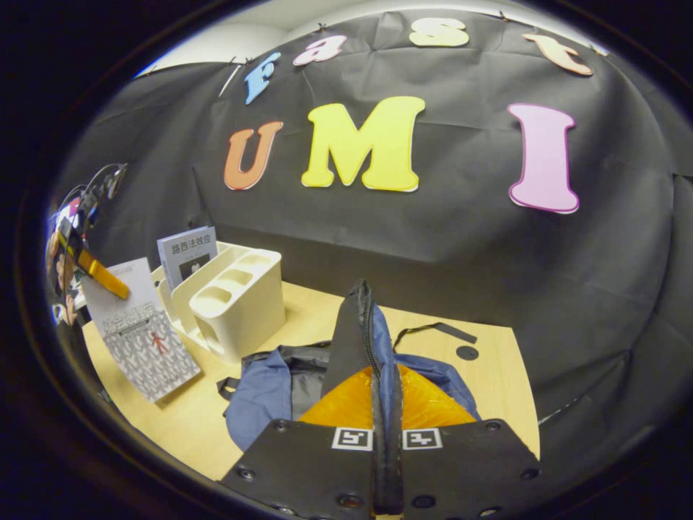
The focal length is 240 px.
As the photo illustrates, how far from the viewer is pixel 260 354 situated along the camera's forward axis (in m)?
0.424

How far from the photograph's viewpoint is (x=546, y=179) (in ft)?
1.101

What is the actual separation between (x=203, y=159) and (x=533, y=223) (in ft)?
4.627

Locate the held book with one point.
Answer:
[141,332]

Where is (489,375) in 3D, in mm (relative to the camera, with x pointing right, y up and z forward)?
(290, -269, 371)

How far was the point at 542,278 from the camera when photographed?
411 mm

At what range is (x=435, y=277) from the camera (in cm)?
55.9

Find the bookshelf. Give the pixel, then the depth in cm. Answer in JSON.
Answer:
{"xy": [235, 296], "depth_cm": 39.8}

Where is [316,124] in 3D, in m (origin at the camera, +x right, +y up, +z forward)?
(-0.112, 0.483, 0.631)

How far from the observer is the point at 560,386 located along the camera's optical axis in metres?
0.374

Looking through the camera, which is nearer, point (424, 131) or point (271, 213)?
point (424, 131)

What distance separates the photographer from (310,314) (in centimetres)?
63.5

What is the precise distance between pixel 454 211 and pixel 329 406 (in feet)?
1.682

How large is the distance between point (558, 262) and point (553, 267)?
1.9 centimetres

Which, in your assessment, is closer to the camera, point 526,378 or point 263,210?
point 526,378

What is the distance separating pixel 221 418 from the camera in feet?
0.890

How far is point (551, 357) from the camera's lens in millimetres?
406

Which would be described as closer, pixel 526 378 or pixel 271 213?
pixel 526 378

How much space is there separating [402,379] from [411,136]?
58.4 cm
